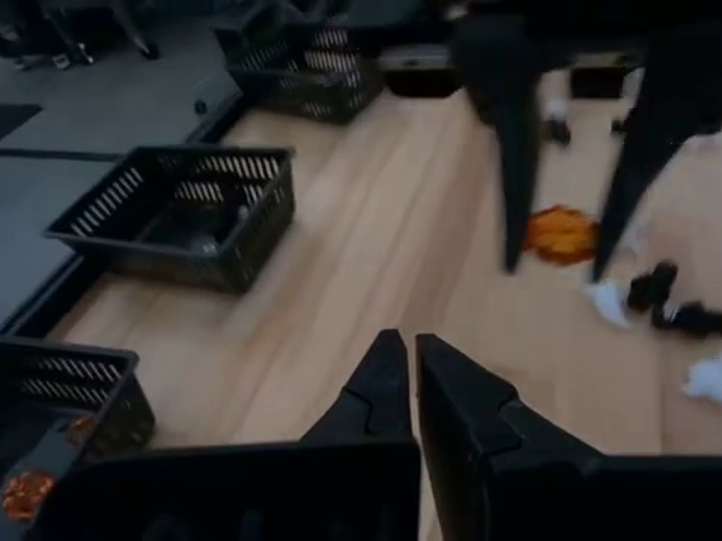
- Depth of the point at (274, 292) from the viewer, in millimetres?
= 334
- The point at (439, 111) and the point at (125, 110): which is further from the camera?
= point at (125, 110)
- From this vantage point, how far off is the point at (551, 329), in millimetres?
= 266
